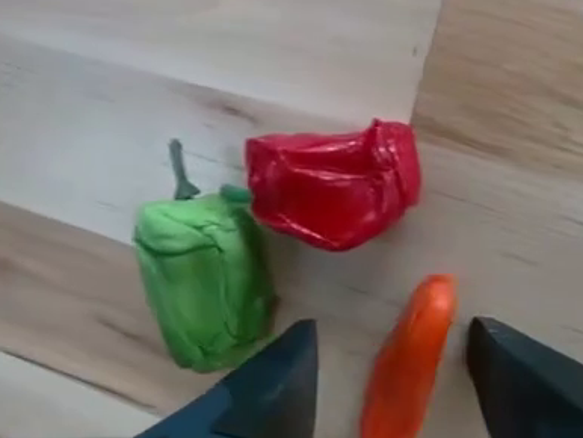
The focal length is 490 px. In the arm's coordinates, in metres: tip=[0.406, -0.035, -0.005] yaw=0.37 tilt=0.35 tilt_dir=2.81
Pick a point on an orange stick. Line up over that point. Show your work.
Orange stick: pixel (394, 379)
Where the gripper would land: (406, 340)
Gap right in the image ≈ -0.002 m
Gap up in the image ≈ -0.007 m
Image right, in the arm's axes = (cos(yaw), sin(yaw)) = (cos(0.37), sin(0.37)) = (0.932, 0.362)
Image up, in the arm's axes = (-sin(yaw), cos(yaw)) = (-0.362, 0.932)
Move = gap right × image right + gap up × image up = -0.002 × (0.932, 0.362) + (-0.007) × (-0.362, 0.932) = (0.001, -0.007) m
Target = tip + move = (0.406, -0.035) + (0.001, -0.007) = (0.407, -0.042) m
Length of the move = √(0.001² + (-0.007)²) = 0.007 m
Lined up before moving (within 0.02 m)? 0.007 < 0.02, so yes
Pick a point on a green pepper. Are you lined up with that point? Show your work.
Green pepper: pixel (206, 278)
Where the gripper would land: (406, 340)
Gap right in the image ≈ -0.039 m
Gap up in the image ≈ 0.015 m
Image right, in the arm's axes = (cos(yaw), sin(yaw)) = (cos(0.37), sin(0.37)) = (0.932, 0.362)
Image up, in the arm's axes = (-sin(yaw), cos(yaw)) = (-0.362, 0.932)
Move = gap right × image right + gap up × image up = -0.039 × (0.932, 0.362) + 0.015 × (-0.362, 0.932) = (-0.042, 0.000) m
Target = tip + move = (0.406, -0.035) + (-0.042, 0.000) = (0.364, -0.035) m
Length of the move = √((-0.042)² + 0.000²) = 0.042 m
Lined up (within 0.02 m)? 0.042 ≥ 0.02, so no
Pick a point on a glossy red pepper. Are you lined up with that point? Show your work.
Glossy red pepper: pixel (331, 180)
Where the gripper would land: (406, 340)
Gap right in the image ≈ -0.011 m
Gap up in the image ≈ 0.035 m
Image right, in the arm's axes = (cos(yaw), sin(yaw)) = (cos(0.37), sin(0.37)) = (0.932, 0.362)
Image up, in the arm's axes = (-sin(yaw), cos(yaw)) = (-0.362, 0.932)
Move = gap right × image right + gap up × image up = -0.011 × (0.932, 0.362) + 0.035 × (-0.362, 0.932) = (-0.023, 0.029) m
Target = tip + move = (0.406, -0.035) + (-0.023, 0.029) = (0.383, -0.006) m
Length of the move = √((-0.023)² + 0.029²) = 0.037 m
Lined up (within 0.02 m)? 0.037 ≥ 0.02, so no
